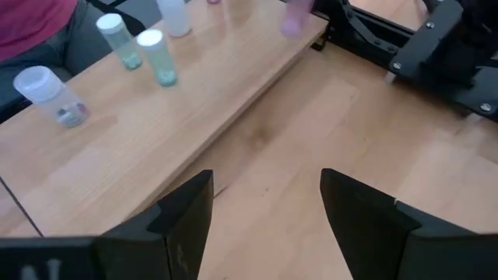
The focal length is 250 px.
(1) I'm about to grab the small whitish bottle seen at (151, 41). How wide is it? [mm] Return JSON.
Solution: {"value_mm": 22}
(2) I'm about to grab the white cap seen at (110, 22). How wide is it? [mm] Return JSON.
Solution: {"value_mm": 26}
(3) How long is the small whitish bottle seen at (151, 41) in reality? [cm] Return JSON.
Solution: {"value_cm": 6.4}
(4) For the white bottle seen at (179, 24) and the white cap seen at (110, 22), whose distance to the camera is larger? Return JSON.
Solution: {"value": "white bottle"}
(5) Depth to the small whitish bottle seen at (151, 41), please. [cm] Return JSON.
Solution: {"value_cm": 24.7}
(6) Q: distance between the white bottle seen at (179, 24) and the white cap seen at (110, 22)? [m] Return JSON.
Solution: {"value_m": 0.089}
